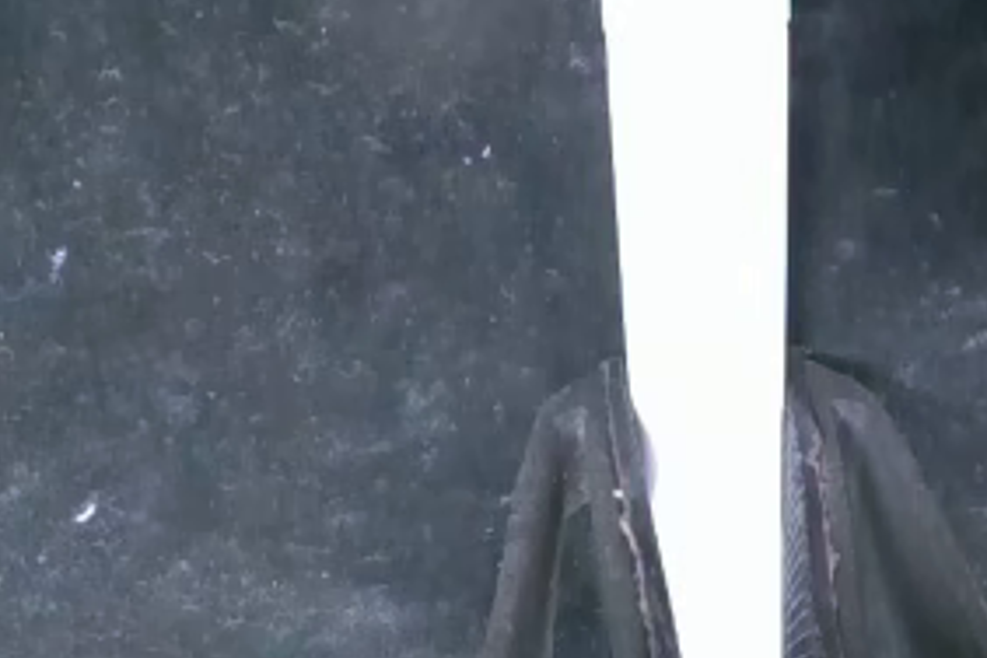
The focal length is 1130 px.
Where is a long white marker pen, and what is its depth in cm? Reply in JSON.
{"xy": [694, 103], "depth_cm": 9.7}
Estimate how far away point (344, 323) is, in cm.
11.7
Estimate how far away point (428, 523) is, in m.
0.131
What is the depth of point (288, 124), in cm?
10.6
